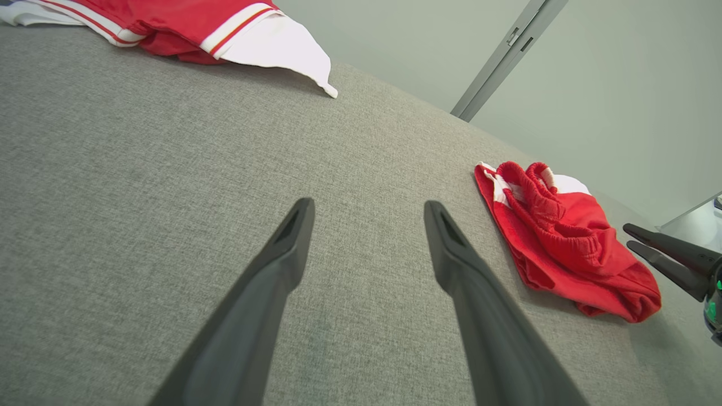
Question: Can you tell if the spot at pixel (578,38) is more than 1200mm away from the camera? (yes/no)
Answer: No.

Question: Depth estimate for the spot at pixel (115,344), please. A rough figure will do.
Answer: Roughly 108mm.

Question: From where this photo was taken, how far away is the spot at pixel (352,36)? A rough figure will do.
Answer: Roughly 584mm.

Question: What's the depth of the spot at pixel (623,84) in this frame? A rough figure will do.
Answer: Roughly 672mm.

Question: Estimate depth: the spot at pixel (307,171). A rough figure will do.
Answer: Roughly 205mm.

